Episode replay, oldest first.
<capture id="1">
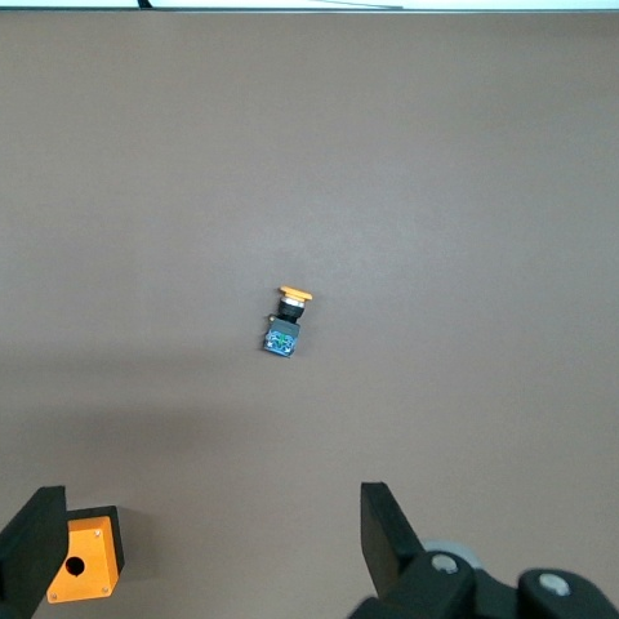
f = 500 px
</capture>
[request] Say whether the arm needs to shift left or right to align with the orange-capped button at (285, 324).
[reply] right
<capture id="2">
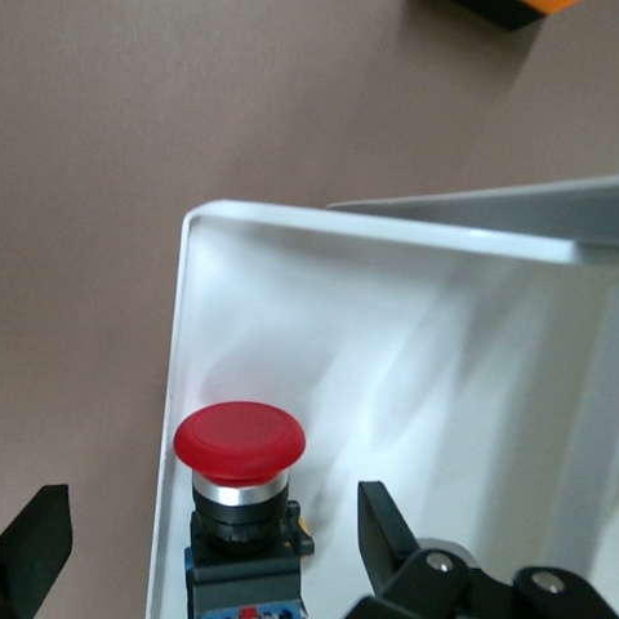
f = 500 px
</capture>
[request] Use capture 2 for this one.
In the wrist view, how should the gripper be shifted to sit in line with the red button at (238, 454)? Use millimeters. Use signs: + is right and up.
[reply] [9, 23]
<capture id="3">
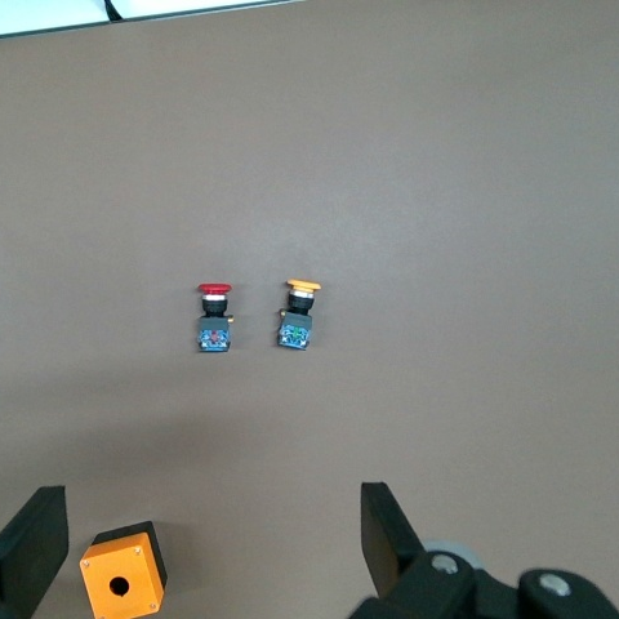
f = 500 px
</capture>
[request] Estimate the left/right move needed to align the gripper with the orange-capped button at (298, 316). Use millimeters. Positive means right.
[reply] 74
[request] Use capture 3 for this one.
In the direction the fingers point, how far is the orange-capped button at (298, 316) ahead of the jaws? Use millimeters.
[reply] 410
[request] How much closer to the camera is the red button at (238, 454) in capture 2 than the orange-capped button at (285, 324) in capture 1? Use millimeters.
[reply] 438
